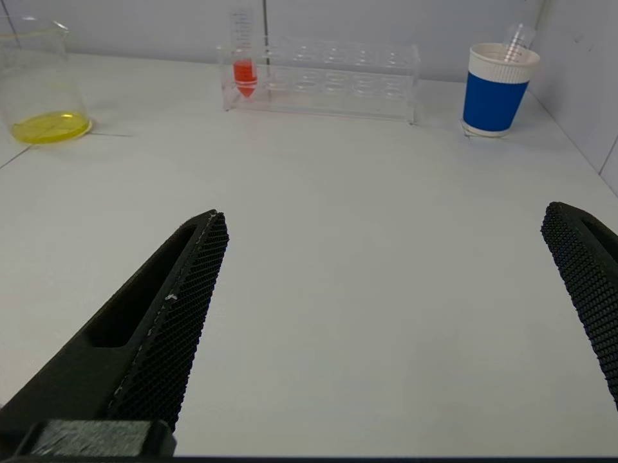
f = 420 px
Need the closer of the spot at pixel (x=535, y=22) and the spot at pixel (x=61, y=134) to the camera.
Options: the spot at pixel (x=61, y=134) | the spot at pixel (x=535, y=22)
the spot at pixel (x=61, y=134)
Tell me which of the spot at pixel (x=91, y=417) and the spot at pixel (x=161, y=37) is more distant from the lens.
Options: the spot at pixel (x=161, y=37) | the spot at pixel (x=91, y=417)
the spot at pixel (x=161, y=37)
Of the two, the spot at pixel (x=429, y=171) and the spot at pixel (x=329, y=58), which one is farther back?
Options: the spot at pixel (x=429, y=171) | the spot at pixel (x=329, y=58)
the spot at pixel (x=329, y=58)
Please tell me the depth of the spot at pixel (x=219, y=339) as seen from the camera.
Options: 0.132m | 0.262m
0.262m
